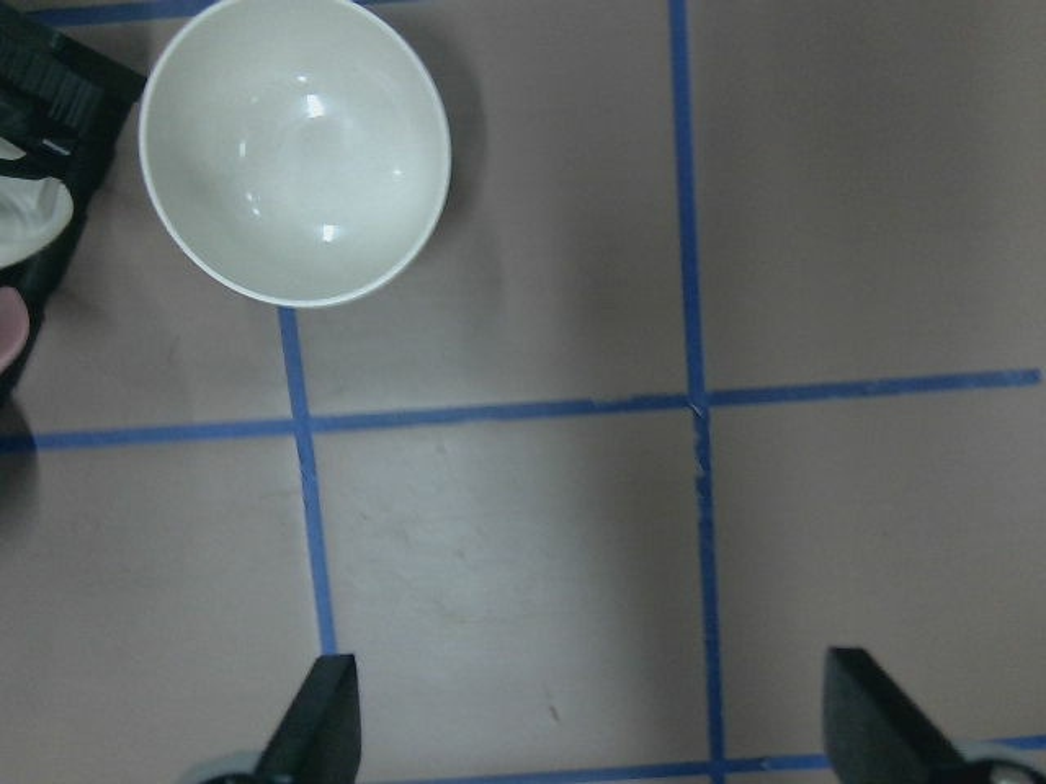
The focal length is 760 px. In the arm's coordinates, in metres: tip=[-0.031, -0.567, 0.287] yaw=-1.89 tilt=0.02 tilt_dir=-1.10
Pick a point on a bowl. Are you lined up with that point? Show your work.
Bowl: pixel (296, 138)
Going straight down, the gripper lands at: (543, 441)
Offset right in the picture ≈ -0.139 m
Offset up in the picture ≈ 0.181 m
Picture right, in the arm's axes = (cos(yaw), sin(yaw)) = (cos(-1.89), sin(-1.89)) = (-0.314, -0.949)
Picture up, in the arm's axes = (-sin(yaw), cos(yaw)) = (0.949, -0.314)
Move = offset right × picture right + offset up × picture up = -0.139 × (-0.314, -0.949) + 0.181 × (0.949, -0.314) = (0.215, 0.075) m
Goal = tip + move = (-0.031, -0.567) + (0.215, 0.075) = (0.184, -0.492) m
Distance to move = √(0.215² + 0.075²) = 0.228 m
Lined up (within 0.02 m)? 0.228 ≥ 0.02, so no
